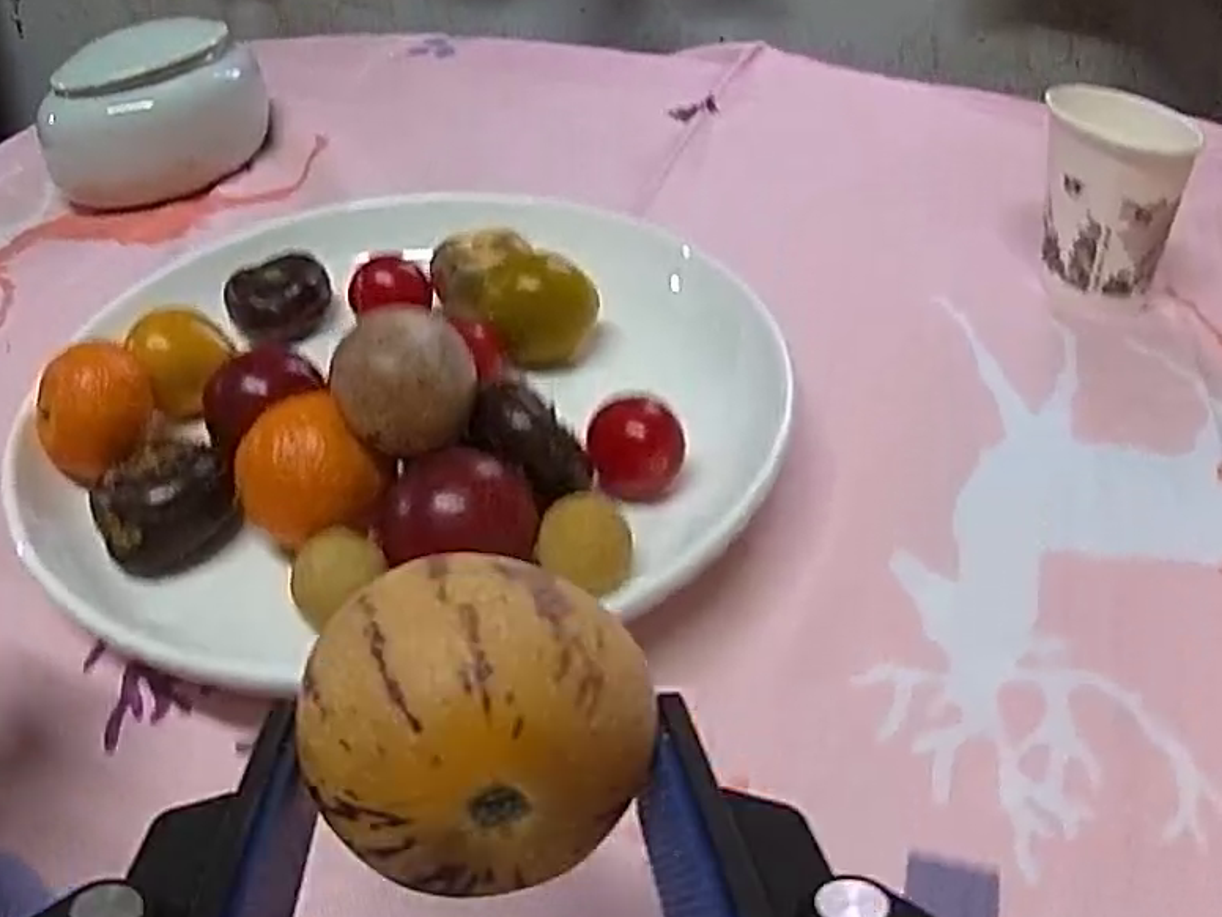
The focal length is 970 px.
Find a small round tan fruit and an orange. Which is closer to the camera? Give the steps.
Small round tan fruit: pixel (474, 712), depth ≈ 9.7 cm
Orange: pixel (307, 478), depth ≈ 25.8 cm
Comparison: 9.7 < 25.8
Answer: small round tan fruit
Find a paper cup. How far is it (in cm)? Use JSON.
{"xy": [1122, 158], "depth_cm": 30.1}
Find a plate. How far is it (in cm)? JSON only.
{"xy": [684, 334], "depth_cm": 33.8}
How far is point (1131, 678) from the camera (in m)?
0.219
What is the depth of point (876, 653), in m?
0.244
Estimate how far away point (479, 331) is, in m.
0.323
